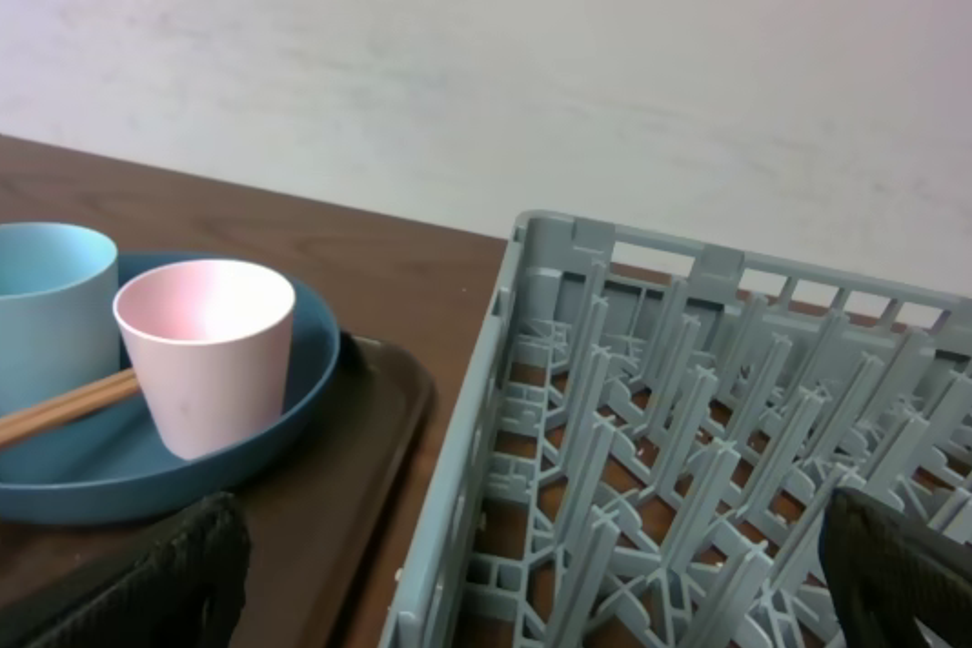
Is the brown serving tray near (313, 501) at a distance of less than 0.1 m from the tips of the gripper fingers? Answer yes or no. no
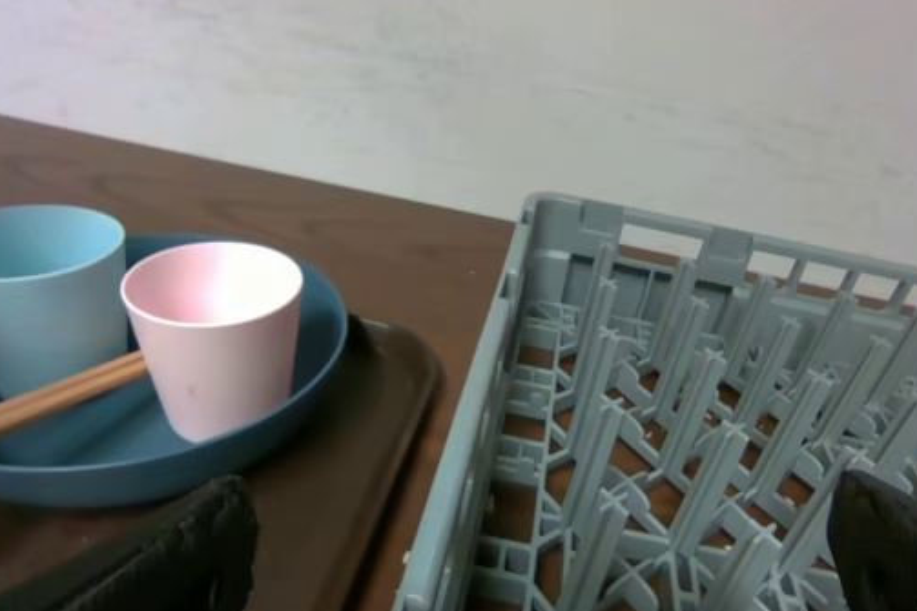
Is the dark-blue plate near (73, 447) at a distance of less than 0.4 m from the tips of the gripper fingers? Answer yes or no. yes
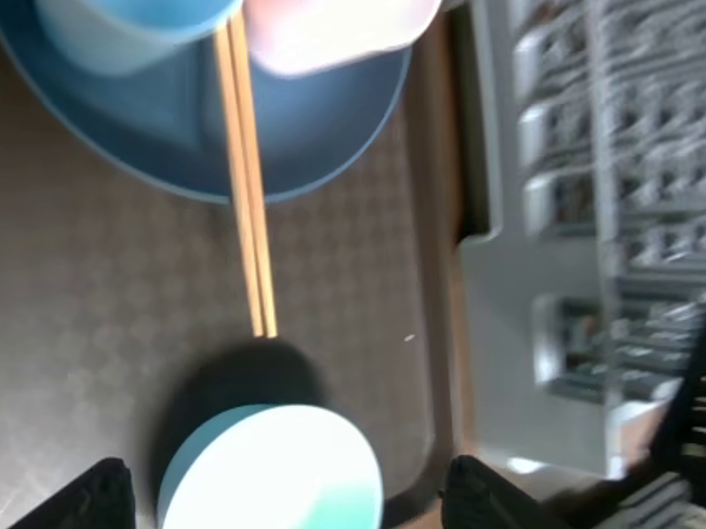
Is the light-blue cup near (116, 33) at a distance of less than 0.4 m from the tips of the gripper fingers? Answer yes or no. yes
